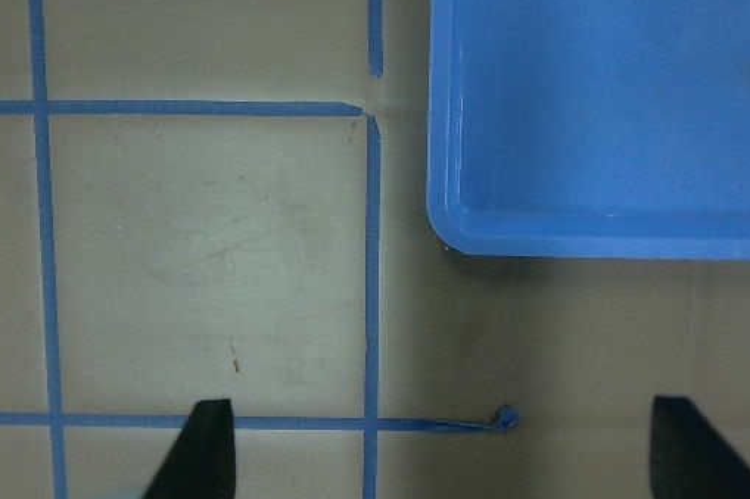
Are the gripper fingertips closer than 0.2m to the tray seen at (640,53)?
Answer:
nope
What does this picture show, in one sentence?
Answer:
It shows a view past two dark gripper fingers of a beige-grey surface with blue tape lines and part of a blue tray.
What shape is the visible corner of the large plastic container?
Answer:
The corner is rounded.
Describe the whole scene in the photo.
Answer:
A dull beige-grey surface is marked with strips of blue tape that form a grid, with one strip ending in a crumpled tip. Part of a blue plastic tray fills the upper right. Two dark gripper fingers reach in from the bottom edge, and the surface has a few small marks and specks.
